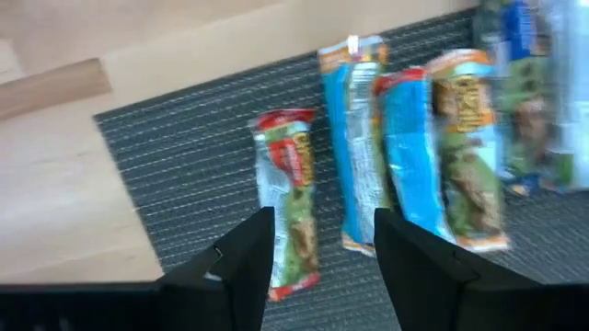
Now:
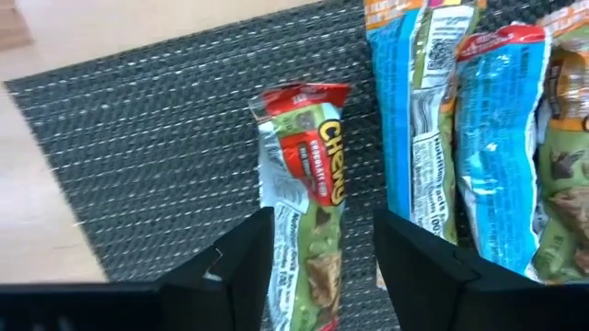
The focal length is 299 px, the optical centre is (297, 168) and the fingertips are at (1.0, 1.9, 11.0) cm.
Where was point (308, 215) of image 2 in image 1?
[289, 194]
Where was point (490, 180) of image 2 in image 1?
[406, 166]
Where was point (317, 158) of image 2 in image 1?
[292, 156]
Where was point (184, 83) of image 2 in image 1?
[206, 111]
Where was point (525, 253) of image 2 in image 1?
[435, 213]
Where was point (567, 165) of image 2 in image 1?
[453, 154]
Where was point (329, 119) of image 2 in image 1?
[299, 131]
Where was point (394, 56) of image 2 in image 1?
[334, 92]
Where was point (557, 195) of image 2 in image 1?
[452, 174]
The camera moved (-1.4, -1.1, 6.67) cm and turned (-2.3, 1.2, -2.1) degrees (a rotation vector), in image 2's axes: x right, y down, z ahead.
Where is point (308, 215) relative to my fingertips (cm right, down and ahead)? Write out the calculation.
In image 1: (289, 194)
Lens distortion: small
Corrected for the turn = (289, 194) rotated by (2.3, -1.2, 2.1) degrees = (282, 182)
Shift in y = 182 − 215 = -33 px
Pixels from centre = 182 − 168 = 14 px
Depth = (focal length × move down − pixels from centre × move ahead) ÷ shift = (299 × (-1.1) − 14 × 6.67) ÷ (-33) = (-328.9 − 93.38) ÷ (-33) = -422.28 ÷ (-33) = 12.8 cm
Right of the camera = (x − centre x) × depth ÷ focal length = (308 − 297) × 12.8 ÷ 299 = 0.5 cm
Down from the camera = (y − centre y) × depth ÷ focal length = (215 − 168) × 12.8 ÷ 299 = 2.0 cm
Offset = (right, down, depth) − fingertips = (0.5, 2.0, 12.8) − (1.0, 1.9, 11.0) = (-0.5, 0.1, 1.8) cm
Is that point where the fingertips would close? no
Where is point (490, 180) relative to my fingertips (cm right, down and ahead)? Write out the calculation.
In image 1: (406, 166)
Lens distortion: small
Corrected for the turn = (406, 166) rotated by (2.3, -1.2, 2.1) degrees = (399, 158)
Shift in x = 399 − 490 = -91 px
Pixels from centre = 399 − 297 = 102 px
Depth = (focal length × move right − pixels from centre × move ahead) ÷ shift = (299 × (-1.4) − 102 × 6.67) ÷ (-91) = (-418.6 − 680.34) ÷ (-91) = -1098.94 ÷ (-91) = 12.1 cm
Right of the camera = (x − centre x) × depth ÷ focal length = (490 − 297) × 12.1 ÷ 299 = 7.8 cm
Down from the camera = (y − centre y) × depth ÷ focal length = (180 − 168) × 12.1 ÷ 299 = 0.5 cm
Offset = (right, down, depth) − fingertips = (7.8, 0.5, 12.1) − (1.0, 1.9, 11.0) = (6.8, -1.4, 1.1) cm
Is that point where the fingertips would close? no
